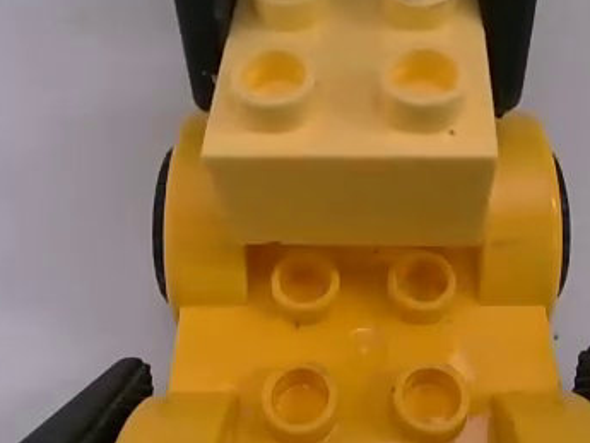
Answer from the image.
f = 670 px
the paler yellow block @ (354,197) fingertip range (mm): 35
